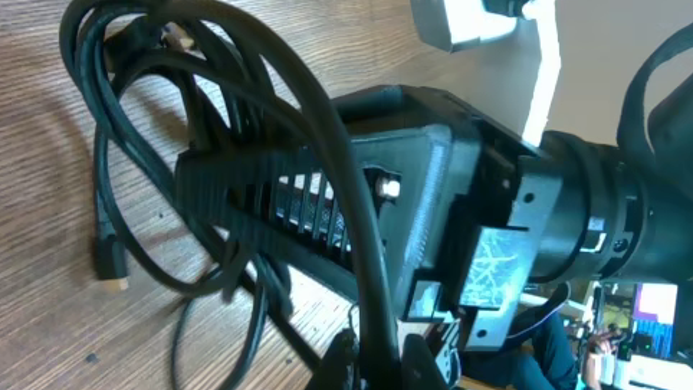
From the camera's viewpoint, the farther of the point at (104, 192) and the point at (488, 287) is the point at (104, 192).
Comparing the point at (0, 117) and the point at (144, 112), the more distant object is the point at (144, 112).
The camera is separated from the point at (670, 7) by sixty-two centimetres.
